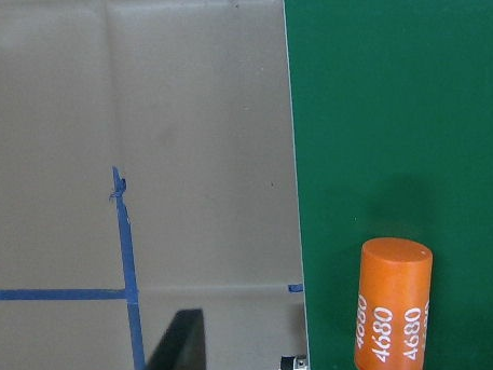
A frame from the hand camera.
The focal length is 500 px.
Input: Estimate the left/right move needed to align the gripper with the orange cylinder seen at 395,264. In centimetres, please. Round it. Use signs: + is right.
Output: 4
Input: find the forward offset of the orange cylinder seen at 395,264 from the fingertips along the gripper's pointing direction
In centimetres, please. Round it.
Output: 14
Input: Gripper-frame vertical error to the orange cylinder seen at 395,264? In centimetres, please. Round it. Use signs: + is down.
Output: 3
